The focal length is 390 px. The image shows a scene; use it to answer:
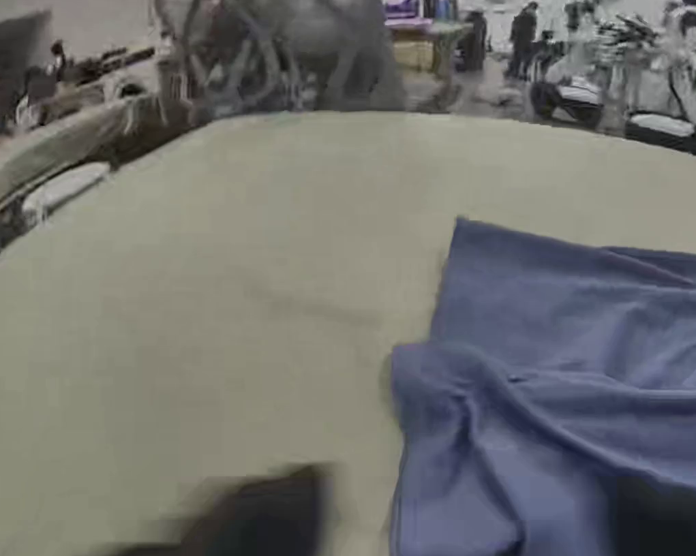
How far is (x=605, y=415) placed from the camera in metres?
0.176

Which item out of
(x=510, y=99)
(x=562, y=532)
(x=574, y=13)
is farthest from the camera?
(x=510, y=99)

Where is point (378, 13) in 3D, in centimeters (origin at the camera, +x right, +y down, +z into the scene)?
(3.3, -70.1, 89.3)

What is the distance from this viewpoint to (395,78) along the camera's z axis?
1083 mm

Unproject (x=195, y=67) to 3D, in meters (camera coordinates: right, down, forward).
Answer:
(-0.699, -0.871, 1.457)

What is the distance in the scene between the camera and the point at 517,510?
0.144m

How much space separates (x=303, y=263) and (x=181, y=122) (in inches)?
71.39

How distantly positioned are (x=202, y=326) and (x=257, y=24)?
1506 millimetres

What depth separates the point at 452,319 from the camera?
0.270m

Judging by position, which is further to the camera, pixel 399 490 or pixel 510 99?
pixel 510 99

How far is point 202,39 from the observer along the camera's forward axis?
1384mm

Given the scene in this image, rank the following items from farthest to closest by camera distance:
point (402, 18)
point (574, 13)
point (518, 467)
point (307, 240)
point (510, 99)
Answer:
point (510, 99) → point (574, 13) → point (402, 18) → point (307, 240) → point (518, 467)

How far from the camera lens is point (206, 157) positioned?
76.9 cm

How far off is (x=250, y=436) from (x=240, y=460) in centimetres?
1.7

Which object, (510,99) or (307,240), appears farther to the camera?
(510,99)

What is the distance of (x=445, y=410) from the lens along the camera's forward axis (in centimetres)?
19.8

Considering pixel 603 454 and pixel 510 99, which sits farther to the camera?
pixel 510 99

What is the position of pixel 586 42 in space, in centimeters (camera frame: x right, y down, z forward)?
(196.3, -222.3, 263.3)

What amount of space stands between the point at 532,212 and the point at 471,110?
12.157 ft

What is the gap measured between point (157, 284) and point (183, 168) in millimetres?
431

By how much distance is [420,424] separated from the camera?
19.9 cm

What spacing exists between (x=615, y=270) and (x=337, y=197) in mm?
340

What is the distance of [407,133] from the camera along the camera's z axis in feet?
2.519
